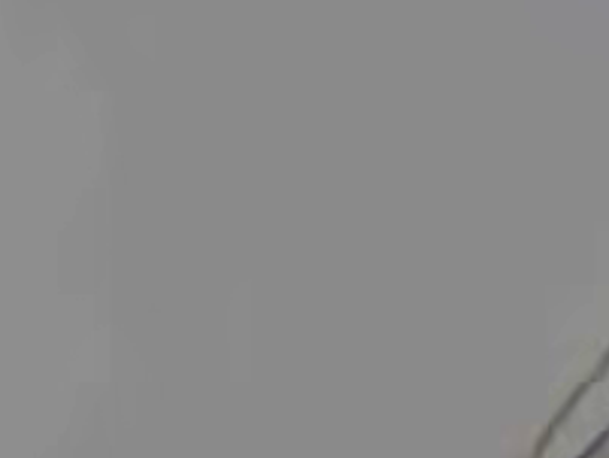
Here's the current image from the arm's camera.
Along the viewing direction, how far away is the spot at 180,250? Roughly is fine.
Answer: The camera is 0.66m from the spot at 180,250.
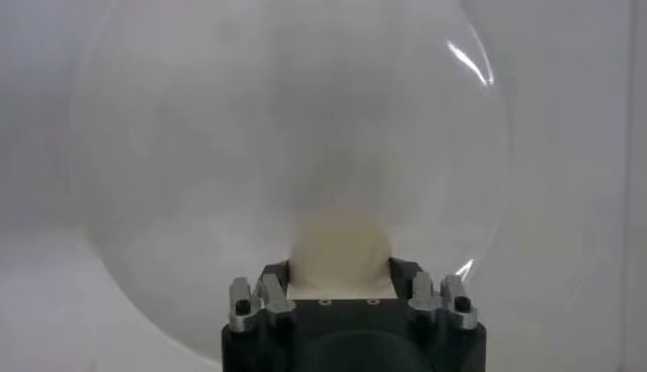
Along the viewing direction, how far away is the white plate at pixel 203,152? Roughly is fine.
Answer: The camera is 0.23m from the white plate at pixel 203,152.
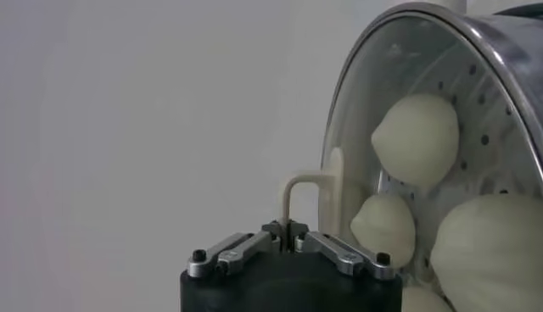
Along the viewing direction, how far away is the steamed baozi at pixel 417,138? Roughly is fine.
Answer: The camera is 0.24m from the steamed baozi at pixel 417,138.
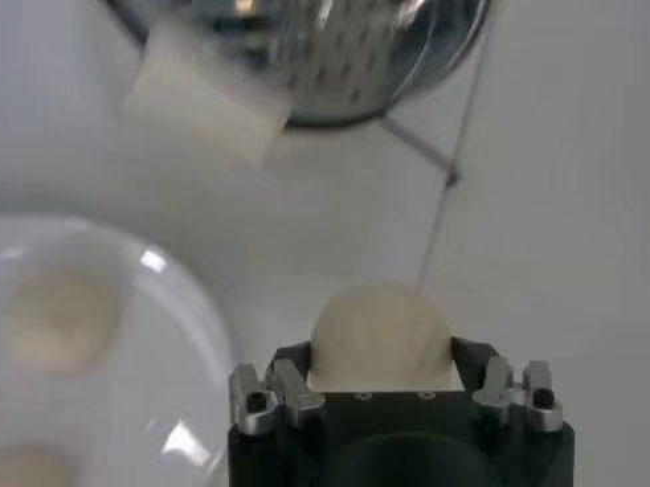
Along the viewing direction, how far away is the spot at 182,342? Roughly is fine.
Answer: The camera is 0.42m from the spot at 182,342.
